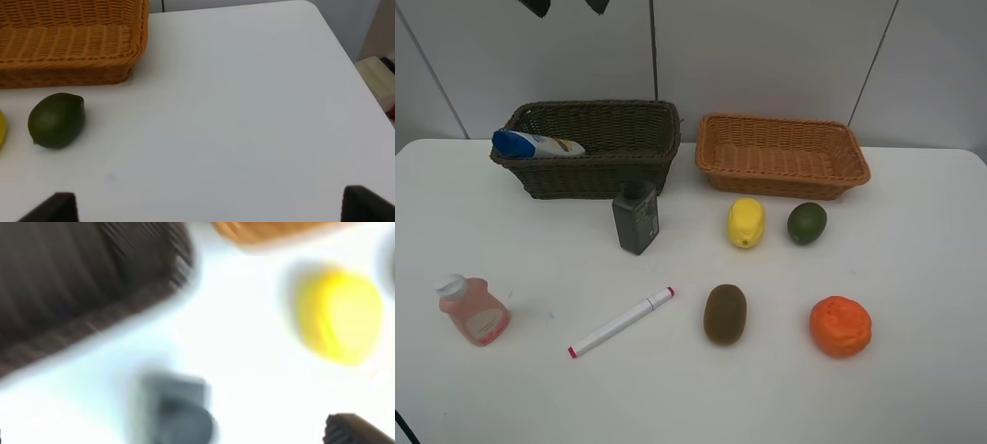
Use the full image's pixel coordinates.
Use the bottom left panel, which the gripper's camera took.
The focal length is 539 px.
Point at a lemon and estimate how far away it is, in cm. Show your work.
Position in the image: (338, 312)
Endpoints: (327, 358), (347, 269)
Apparent span = √((347 − 327)² + (358 − 269)²) = 91 px
True span ≈ 7.2 cm
Distance from the camera = focal length × true span / apparent span = 539 × 7.2 / 91 = 42.6 cm
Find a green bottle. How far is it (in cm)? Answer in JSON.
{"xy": [173, 427], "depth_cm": 31.8}
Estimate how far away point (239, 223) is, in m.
0.394
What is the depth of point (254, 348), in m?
0.449
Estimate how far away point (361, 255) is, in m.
0.476
